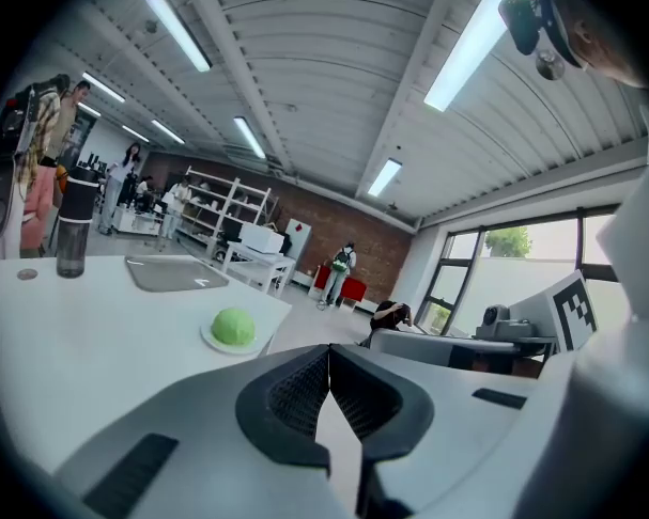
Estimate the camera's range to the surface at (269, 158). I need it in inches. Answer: ~147.2 inches
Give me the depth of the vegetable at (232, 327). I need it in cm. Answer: ~30.4 centimetres
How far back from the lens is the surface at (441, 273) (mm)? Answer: ~2987 millimetres
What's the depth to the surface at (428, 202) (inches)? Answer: ~119.5 inches
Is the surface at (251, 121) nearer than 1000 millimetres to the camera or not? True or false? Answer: false
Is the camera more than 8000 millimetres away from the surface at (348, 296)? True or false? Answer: false
